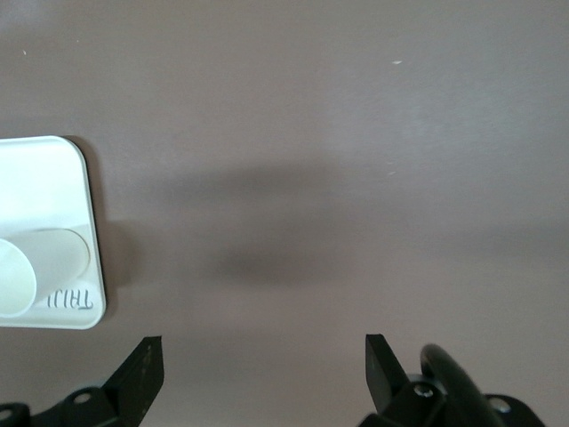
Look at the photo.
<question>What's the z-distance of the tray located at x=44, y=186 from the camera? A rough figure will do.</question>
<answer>Roughly 38 centimetres.</answer>
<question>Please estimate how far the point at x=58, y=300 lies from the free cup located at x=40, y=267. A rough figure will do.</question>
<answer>Roughly 11 centimetres.</answer>
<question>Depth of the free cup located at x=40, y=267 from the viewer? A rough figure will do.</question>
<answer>Roughly 32 centimetres.</answer>
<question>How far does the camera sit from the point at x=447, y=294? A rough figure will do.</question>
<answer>Roughly 34 centimetres.</answer>
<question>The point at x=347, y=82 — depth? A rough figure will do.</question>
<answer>Roughly 32 centimetres.</answer>
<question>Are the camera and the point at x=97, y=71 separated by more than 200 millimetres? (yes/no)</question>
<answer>Yes.</answer>
